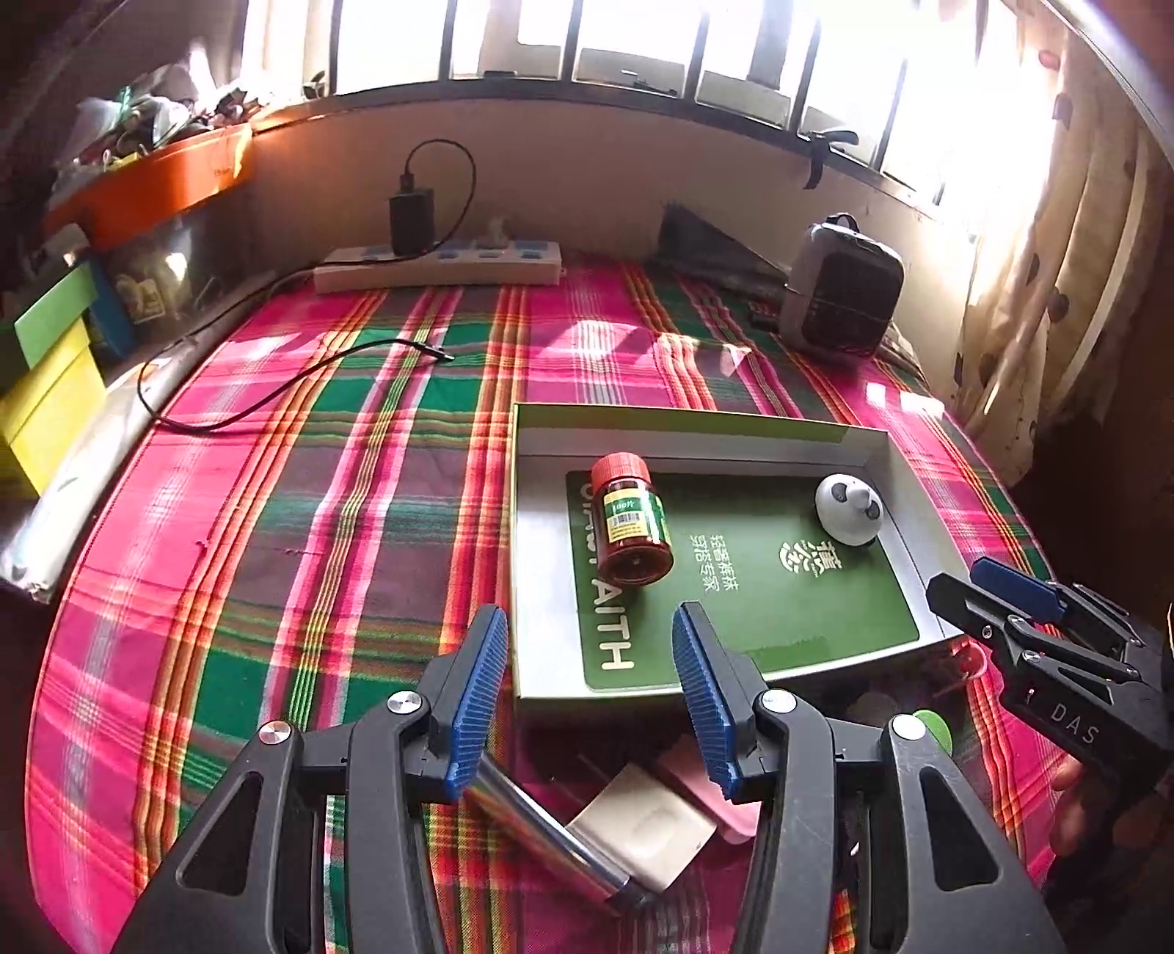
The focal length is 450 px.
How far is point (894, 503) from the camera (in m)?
0.25
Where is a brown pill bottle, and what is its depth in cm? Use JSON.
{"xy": [632, 522], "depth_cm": 18.2}
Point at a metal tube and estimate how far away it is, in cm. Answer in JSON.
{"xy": [544, 830], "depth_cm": 11.2}
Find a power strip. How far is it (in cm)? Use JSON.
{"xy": [441, 268], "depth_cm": 38.1}
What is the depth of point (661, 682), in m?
0.17
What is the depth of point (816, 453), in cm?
25.9
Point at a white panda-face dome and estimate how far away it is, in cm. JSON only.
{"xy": [850, 509], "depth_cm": 22.4}
